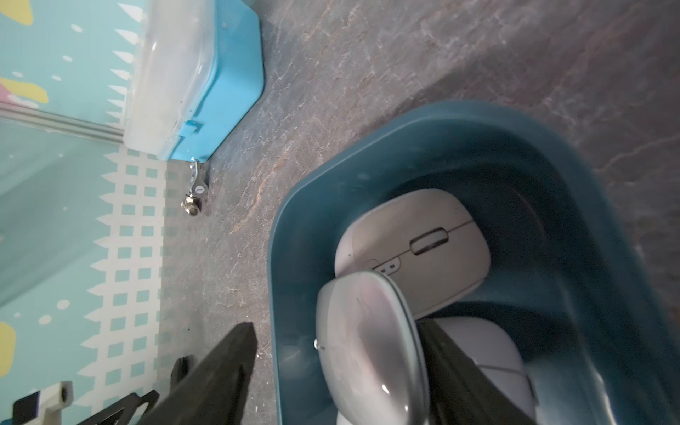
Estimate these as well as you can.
Query: What direction, left or right, puts the gripper in line with the dark teal storage box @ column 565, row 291?
Result: right
Query: Along the approach axis only, how far from the fingertips to the dark teal storage box?
Result: 0.017 metres
